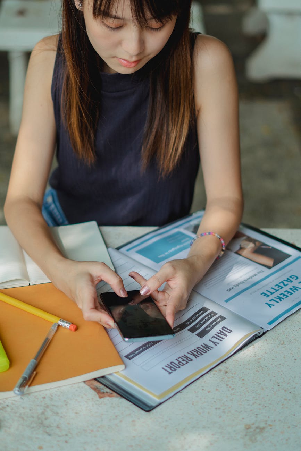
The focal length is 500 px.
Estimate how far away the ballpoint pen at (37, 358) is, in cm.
74.6
